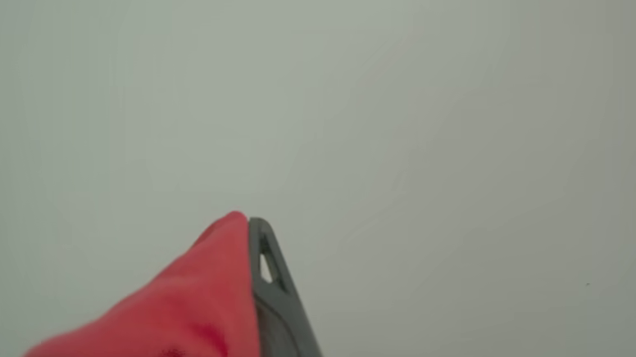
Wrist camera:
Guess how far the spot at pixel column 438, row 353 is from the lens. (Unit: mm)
About 632 millimetres
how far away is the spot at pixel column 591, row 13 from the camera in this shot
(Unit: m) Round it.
About 0.63 metres
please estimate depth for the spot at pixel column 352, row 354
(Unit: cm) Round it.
About 61 centimetres
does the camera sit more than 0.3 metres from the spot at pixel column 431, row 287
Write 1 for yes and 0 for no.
1
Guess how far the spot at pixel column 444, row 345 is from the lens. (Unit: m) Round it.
About 0.63 metres
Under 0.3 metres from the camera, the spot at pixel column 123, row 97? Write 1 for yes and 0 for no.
0
